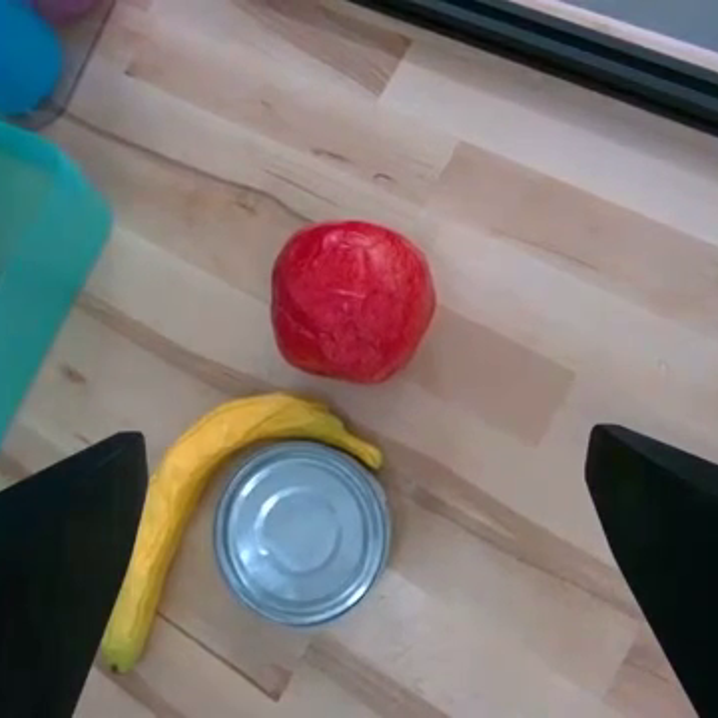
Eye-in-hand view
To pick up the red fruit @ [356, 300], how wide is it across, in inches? 2.9 inches
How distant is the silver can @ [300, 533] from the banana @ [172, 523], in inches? 2.6 inches
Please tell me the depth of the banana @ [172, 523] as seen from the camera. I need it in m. 0.326 metres
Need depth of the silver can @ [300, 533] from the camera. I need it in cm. 31.0 centimetres
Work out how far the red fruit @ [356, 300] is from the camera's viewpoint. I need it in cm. 27.7 centimetres
